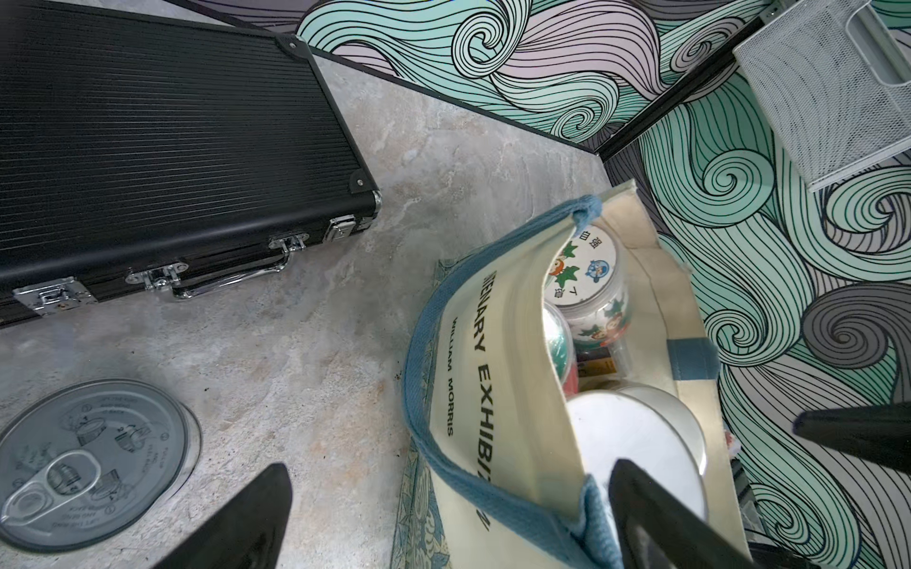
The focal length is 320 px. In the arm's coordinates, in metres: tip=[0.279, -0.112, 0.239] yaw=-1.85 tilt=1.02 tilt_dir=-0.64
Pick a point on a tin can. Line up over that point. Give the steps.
Tin can: at (94, 458)
Where the gripper would land: (315, 461)
Gap right in the picture ~ -0.120 m
Gap up in the picture ~ 0.003 m
Picture right, in the arm's axes = (cos(yaw), sin(yaw)) = (cos(-1.85), sin(-1.85)) = (-0.276, -0.961)
Picture up, in the arm's axes = (-sin(yaw), cos(yaw)) = (0.961, -0.276)
Move = gap right * picture right + gap up * picture up = -0.120 * (-0.276, -0.961) + 0.003 * (0.961, -0.276) = (0.036, 0.114) m
New position = tip + move = (0.279, -0.112) + (0.036, 0.114) = (0.315, 0.002) m
Length of the move = sqrt(0.036**2 + 0.114**2) = 0.120 m
Lined up already (within 0.02 m)? 0.120 >= 0.02, so no
